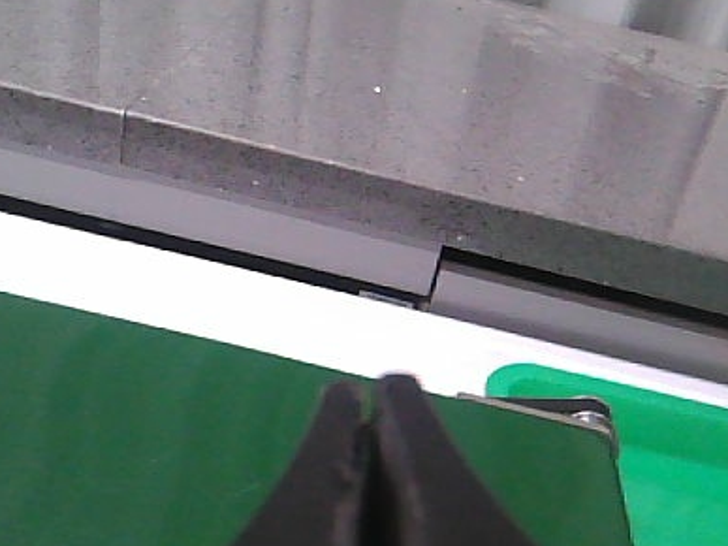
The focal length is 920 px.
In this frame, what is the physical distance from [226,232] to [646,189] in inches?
11.91

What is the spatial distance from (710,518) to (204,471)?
30.0 centimetres

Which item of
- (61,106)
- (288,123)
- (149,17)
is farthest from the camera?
(149,17)

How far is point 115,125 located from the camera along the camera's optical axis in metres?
0.60

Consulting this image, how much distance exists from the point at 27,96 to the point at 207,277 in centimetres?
16.5

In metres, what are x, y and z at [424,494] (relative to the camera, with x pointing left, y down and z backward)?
(-0.005, 0.020, -0.086)

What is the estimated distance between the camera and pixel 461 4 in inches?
41.45

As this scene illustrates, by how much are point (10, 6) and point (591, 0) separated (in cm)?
70.7

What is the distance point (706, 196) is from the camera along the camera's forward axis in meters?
0.68

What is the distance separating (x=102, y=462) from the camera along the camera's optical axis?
37.0 centimetres

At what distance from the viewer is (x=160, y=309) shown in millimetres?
582

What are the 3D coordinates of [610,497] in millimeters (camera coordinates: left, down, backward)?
(-107, 97, -412)

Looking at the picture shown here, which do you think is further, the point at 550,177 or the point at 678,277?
the point at 550,177

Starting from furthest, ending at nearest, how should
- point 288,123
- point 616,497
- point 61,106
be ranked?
point 288,123
point 61,106
point 616,497

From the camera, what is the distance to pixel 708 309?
0.61 meters

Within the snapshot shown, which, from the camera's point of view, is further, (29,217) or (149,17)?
(149,17)

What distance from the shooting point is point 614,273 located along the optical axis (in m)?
0.61

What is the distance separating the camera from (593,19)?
1128 millimetres

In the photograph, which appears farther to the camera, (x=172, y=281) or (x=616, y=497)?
(x=172, y=281)

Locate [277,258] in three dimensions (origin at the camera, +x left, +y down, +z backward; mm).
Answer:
(60, -10, -647)

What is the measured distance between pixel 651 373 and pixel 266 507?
59.0 centimetres

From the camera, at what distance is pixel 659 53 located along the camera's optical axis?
1.05 metres

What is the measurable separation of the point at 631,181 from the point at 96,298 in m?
0.38
